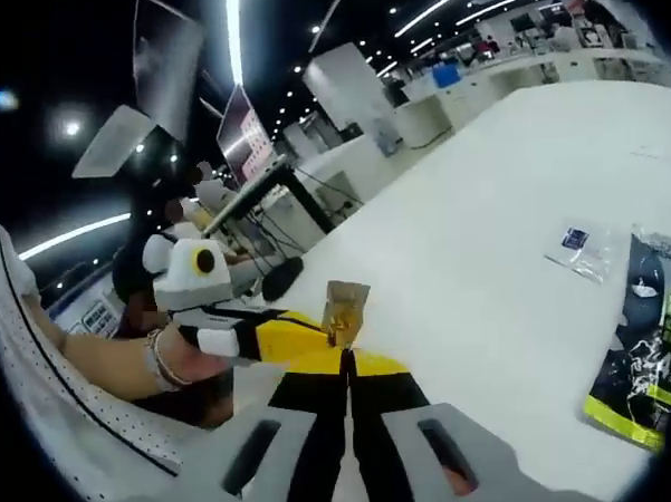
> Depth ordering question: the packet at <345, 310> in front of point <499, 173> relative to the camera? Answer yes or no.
Yes.
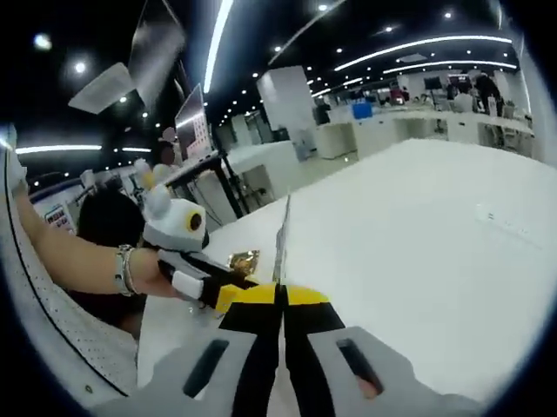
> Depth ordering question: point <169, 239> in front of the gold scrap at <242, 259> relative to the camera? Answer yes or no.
Yes.
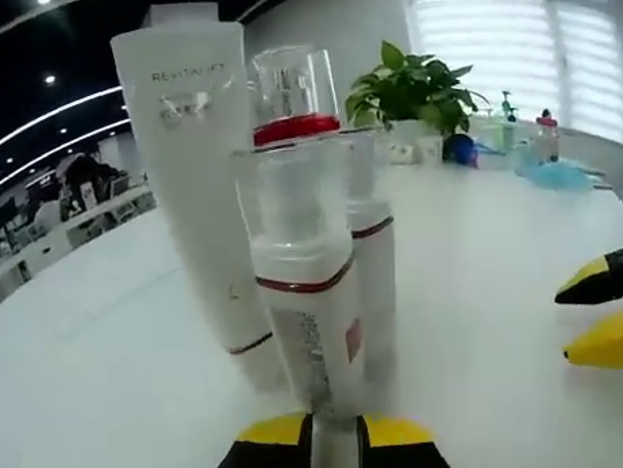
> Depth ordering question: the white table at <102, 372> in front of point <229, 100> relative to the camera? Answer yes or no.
No.
